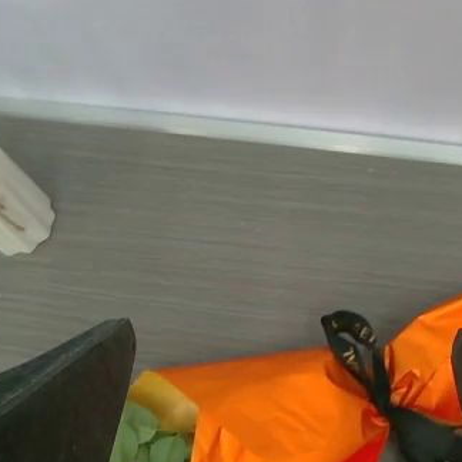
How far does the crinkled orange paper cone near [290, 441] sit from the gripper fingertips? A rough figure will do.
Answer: 30 cm from the fingertips.
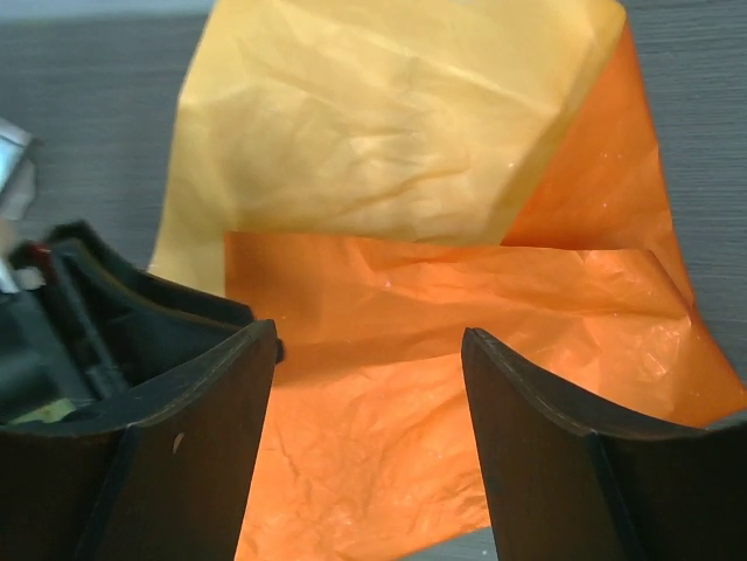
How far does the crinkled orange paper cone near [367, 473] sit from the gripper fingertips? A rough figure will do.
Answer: 20 cm from the fingertips.
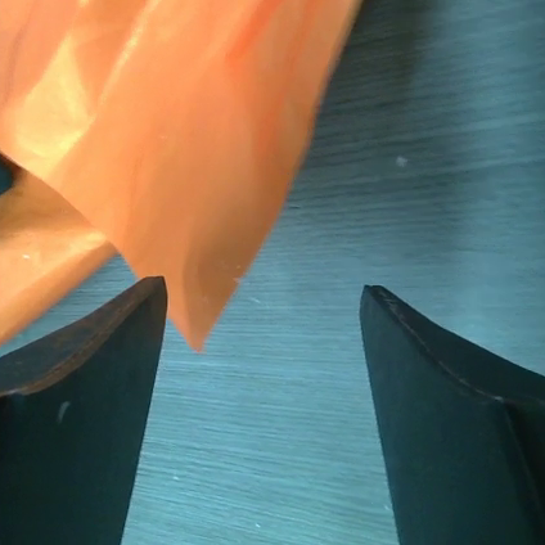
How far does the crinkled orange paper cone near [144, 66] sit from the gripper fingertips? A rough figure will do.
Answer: 9 cm from the fingertips.
